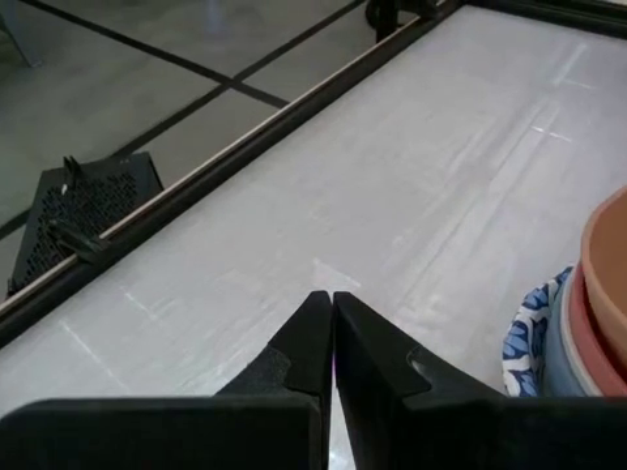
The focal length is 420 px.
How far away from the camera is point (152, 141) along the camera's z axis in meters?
1.621

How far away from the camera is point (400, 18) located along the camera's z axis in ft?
2.241

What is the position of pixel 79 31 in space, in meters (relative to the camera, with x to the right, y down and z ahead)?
(-1.308, -1.132, 2.281)

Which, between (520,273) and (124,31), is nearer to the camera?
(520,273)

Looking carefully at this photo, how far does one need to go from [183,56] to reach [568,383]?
2220 mm

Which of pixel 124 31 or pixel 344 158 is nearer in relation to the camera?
pixel 344 158

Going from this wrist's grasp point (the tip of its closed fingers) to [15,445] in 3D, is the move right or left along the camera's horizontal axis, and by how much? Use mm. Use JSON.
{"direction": "left", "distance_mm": 30}

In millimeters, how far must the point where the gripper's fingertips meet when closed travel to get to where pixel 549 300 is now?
213

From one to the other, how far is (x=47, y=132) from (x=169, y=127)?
1.693 feet

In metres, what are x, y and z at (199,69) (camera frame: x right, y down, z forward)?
(-0.546, -0.785, 1.987)

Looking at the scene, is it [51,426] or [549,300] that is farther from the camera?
[549,300]

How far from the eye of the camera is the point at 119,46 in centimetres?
214.7

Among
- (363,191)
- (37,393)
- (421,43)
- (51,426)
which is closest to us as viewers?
(51,426)

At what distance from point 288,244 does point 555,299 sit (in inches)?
8.73

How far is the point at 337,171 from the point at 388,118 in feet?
0.372

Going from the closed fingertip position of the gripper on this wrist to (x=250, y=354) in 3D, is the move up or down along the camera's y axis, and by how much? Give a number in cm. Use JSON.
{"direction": "down", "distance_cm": 7.4}

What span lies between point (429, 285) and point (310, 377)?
0.317 metres

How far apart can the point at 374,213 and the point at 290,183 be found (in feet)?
0.316

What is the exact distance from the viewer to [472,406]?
0.040 metres

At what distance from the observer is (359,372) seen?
0.077 metres

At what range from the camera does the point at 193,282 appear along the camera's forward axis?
0.375m

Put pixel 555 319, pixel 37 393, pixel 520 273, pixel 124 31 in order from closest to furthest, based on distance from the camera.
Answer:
pixel 555 319
pixel 37 393
pixel 520 273
pixel 124 31

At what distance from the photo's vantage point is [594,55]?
0.581m

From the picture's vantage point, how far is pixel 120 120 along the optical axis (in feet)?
5.631

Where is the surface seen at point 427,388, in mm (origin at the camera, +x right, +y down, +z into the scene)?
(16, 22, 61)

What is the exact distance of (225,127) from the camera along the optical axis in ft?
5.485

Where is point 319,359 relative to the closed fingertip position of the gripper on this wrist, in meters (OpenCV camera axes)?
(-0.003, 0.000, -0.040)
